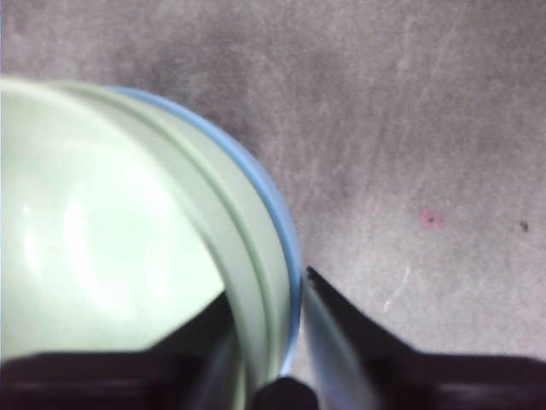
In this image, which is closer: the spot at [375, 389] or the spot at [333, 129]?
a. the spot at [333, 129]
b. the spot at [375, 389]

b. the spot at [375, 389]

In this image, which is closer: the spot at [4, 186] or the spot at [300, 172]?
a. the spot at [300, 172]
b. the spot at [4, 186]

b. the spot at [4, 186]

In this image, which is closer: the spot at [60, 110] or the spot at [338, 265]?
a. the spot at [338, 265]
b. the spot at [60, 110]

b. the spot at [60, 110]

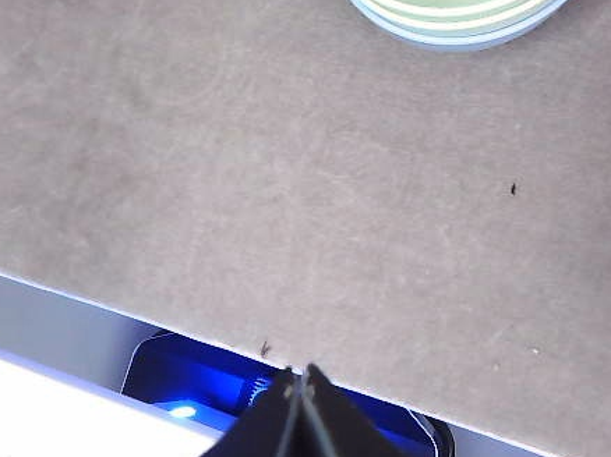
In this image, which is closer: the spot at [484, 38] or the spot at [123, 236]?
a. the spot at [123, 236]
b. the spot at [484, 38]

b. the spot at [484, 38]

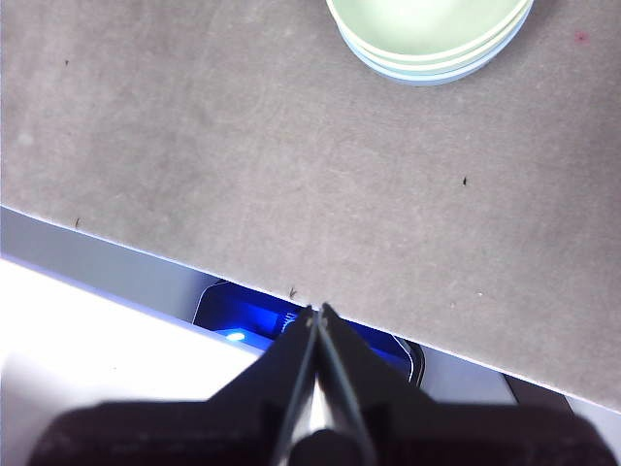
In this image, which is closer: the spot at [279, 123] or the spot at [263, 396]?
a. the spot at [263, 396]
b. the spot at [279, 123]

a. the spot at [263, 396]

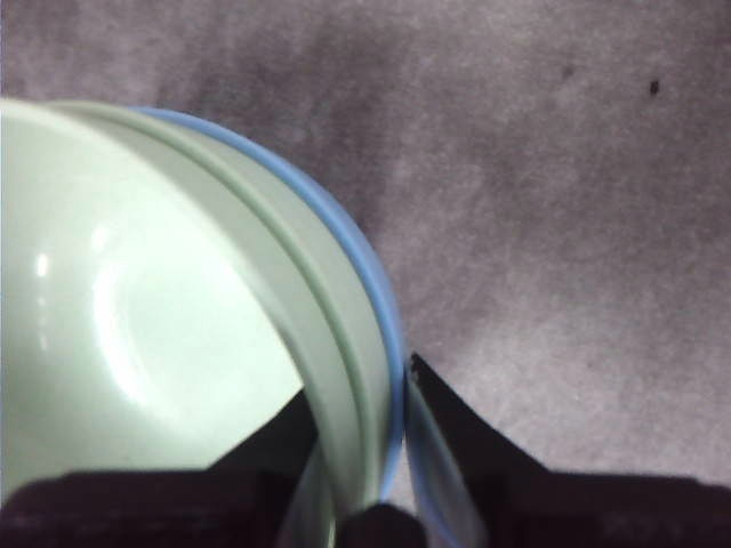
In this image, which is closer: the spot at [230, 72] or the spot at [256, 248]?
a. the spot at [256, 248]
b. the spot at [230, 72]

a. the spot at [256, 248]

